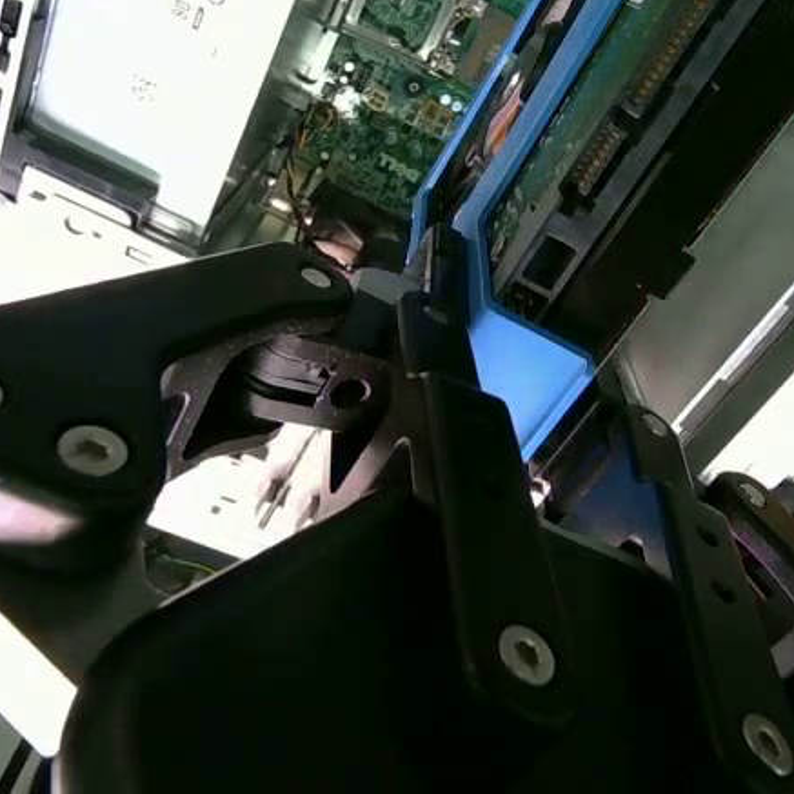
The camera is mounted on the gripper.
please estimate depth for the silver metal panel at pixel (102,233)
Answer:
29.0 cm
